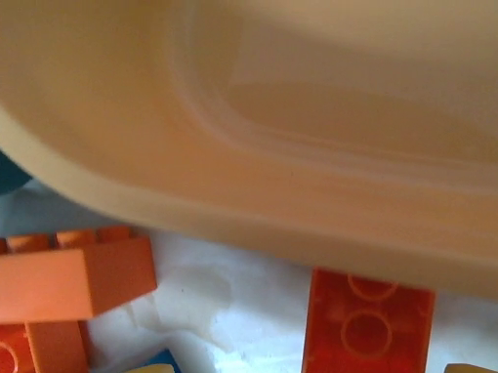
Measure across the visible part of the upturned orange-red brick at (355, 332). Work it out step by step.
True size ≈ 3.1 cm
Endpoints: (307, 325), (428, 345)
Apparent size = sqrt((428 - 307)^2 + (345 - 325)^2) = 123 px
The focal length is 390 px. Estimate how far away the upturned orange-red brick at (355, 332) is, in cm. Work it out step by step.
Distance = focal length * true size / apparent size = 390 * 3.1 / 123 = 9.8 cm
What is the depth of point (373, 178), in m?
0.11
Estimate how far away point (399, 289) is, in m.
0.10
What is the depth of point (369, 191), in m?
0.10
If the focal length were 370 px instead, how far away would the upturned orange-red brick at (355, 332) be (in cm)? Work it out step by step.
Distance = focal length * true size / apparent size = 370 * 3.1 / 123 = 9.3 cm
